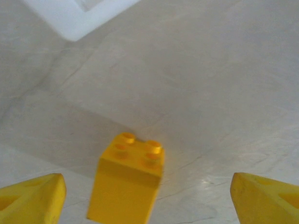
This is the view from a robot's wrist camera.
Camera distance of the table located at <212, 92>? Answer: Close to 109mm.
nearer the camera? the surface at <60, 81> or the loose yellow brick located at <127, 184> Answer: the loose yellow brick located at <127, 184>
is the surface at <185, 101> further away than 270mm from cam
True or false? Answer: false
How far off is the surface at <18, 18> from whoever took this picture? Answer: The surface at <18, 18> sits about 110mm away.
